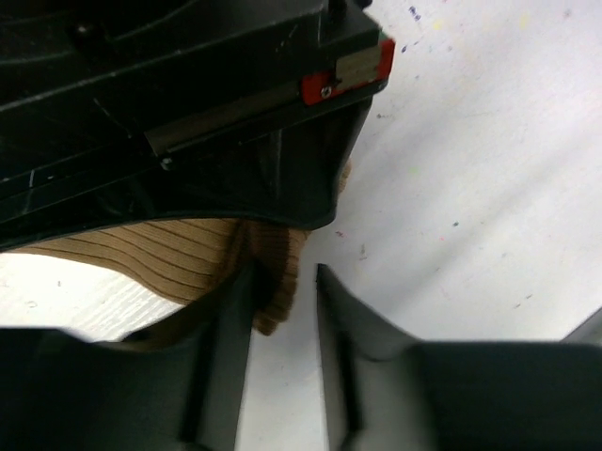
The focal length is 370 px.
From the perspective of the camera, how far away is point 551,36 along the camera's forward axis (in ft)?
0.560

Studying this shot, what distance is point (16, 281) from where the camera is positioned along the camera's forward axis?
0.505 feet

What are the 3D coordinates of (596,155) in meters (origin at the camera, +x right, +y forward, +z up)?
(0.149, 0.182, 0.036)

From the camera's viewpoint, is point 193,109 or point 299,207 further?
point 299,207

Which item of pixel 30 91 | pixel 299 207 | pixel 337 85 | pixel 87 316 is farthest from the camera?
pixel 87 316

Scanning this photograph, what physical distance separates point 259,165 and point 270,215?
0.061ft

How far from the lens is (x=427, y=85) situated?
16.6 cm

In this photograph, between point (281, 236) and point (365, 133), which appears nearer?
point (281, 236)

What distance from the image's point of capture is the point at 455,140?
171 mm

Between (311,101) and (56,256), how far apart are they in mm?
135

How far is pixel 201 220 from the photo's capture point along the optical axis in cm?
15.0

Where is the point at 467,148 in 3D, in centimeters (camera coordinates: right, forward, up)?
(7.9, 17.3, 3.7)

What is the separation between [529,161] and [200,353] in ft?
0.589

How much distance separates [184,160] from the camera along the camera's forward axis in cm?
6.9

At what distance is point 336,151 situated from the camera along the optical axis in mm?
111

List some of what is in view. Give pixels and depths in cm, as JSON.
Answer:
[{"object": "tan sock", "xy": [277, 297], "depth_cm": 14.2}]

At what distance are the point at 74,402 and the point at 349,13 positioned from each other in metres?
0.066

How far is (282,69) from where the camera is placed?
60 mm
